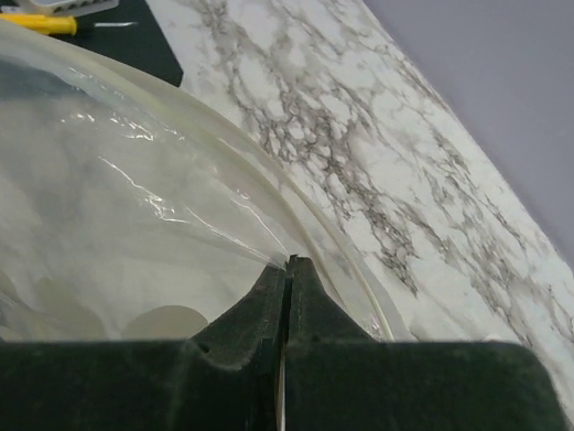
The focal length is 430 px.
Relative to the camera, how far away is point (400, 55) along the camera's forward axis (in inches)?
30.89

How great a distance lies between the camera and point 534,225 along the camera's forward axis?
0.682 meters

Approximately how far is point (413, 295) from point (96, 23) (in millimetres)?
473

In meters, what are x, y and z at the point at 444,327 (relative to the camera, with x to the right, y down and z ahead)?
(0.186, 0.132, 0.498)

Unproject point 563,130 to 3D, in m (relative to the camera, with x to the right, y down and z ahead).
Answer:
(0.420, -0.129, 0.626)

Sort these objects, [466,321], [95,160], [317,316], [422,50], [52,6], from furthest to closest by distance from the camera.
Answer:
[422,50], [466,321], [52,6], [95,160], [317,316]

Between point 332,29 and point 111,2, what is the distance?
1.212ft

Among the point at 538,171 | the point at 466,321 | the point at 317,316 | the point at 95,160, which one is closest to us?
the point at 317,316

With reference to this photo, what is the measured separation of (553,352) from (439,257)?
0.200 m

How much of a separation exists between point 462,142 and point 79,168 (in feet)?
2.271

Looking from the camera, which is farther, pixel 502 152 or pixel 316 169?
pixel 502 152

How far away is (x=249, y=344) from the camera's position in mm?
75

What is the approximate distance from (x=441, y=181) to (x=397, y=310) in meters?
0.247

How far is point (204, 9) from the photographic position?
62.1cm

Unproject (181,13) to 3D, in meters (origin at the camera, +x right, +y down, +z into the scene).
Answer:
(-0.145, -0.277, 0.595)

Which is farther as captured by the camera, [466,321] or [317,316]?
[466,321]

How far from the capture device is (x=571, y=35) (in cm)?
58.3

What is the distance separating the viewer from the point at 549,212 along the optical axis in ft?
2.225

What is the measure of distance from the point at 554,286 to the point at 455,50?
420 millimetres

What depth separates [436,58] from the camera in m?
0.759

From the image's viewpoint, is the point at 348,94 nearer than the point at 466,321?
No

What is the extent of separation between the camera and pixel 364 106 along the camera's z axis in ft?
2.152

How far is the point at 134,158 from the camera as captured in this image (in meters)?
0.135
